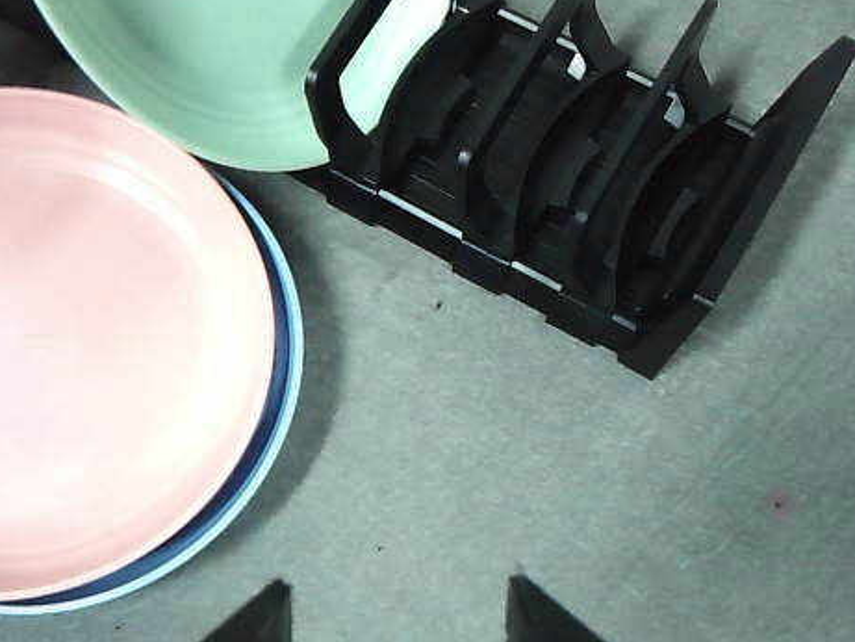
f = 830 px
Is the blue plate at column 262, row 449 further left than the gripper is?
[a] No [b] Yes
[b] Yes
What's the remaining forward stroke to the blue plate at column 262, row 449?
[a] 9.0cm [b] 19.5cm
[b] 19.5cm
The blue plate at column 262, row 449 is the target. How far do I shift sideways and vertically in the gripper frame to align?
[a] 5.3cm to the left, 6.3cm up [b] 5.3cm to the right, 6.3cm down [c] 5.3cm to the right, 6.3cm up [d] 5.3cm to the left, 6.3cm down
[d] 5.3cm to the left, 6.3cm down
